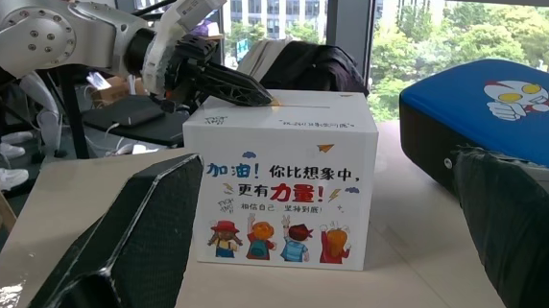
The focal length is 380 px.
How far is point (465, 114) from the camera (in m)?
0.42
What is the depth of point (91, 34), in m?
0.34
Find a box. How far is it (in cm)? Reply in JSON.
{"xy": [284, 197], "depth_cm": 33.7}
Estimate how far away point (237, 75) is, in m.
0.36
